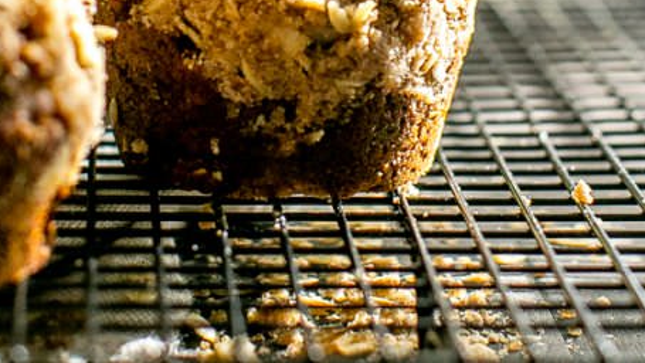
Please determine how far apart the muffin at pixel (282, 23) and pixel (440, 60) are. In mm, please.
38
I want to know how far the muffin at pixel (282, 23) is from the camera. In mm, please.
396
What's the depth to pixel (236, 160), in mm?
410
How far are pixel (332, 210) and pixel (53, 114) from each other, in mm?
81
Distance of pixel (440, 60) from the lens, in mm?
415
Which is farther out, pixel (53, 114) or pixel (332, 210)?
pixel (332, 210)
